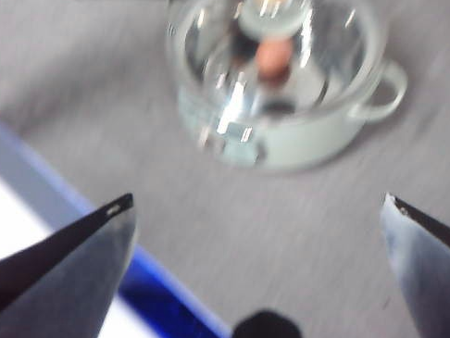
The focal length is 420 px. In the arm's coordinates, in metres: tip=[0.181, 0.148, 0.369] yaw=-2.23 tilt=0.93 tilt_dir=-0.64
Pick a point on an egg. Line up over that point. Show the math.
Egg: at (274, 53)
Going straight down, the gripper lands at: (265, 329)
Error right in the image ~ 0.012 m
Error up in the image ~ 0.294 m
Image right, in the arm's axes = (cos(yaw), sin(yaw)) = (cos(-2.23), sin(-2.23)) = (-0.612, -0.790)
Image up, in the arm's axes = (-sin(yaw), cos(yaw)) = (0.790, -0.612)
Move = error right * image right + error up * image up = 0.012 * (-0.612, -0.790) + 0.294 * (0.790, -0.612) = (0.225, -0.189) m
Target = tip + move = (0.181, 0.148) + (0.225, -0.189) = (0.406, -0.041) m
Distance to move = sqrt(0.225**2 + (-0.189)**2) = 0.294 m
Lined up before the move (within 0.02 m)? 0.294 >= 0.02, so no
